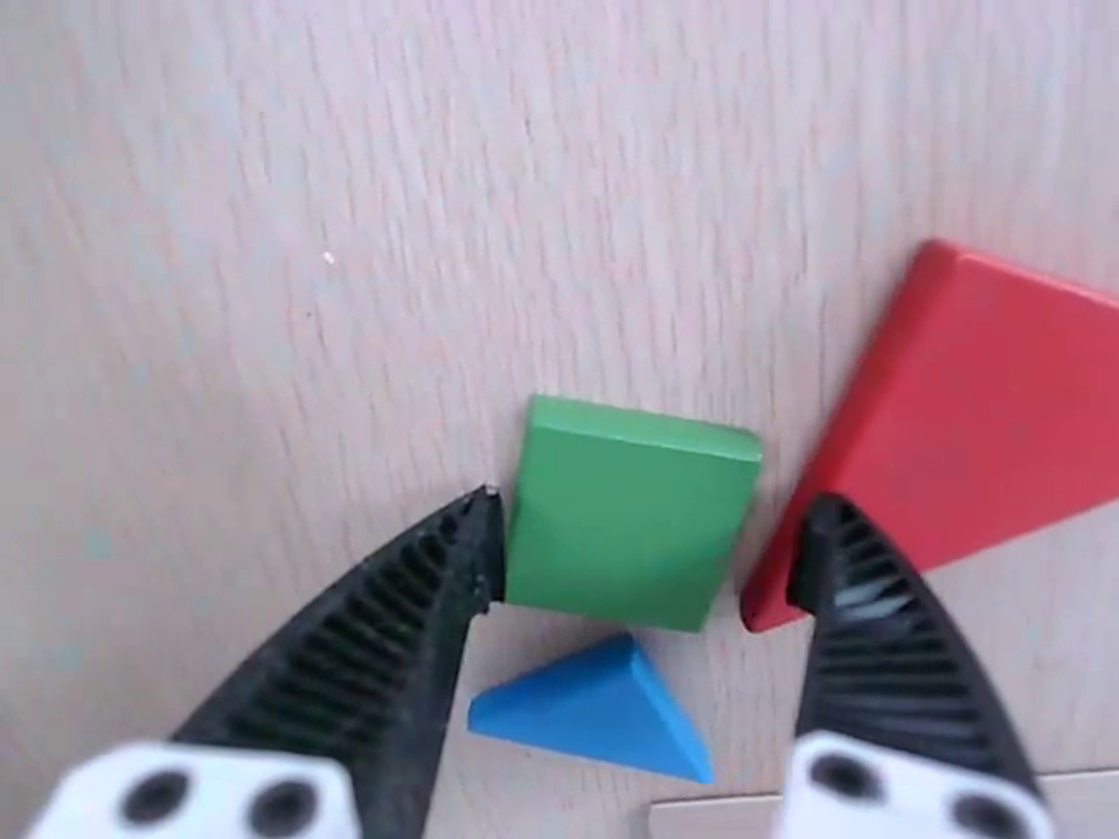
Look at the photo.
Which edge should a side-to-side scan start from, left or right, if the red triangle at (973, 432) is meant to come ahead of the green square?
right
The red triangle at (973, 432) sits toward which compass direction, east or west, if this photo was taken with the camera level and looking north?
east
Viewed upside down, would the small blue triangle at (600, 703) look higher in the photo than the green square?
yes
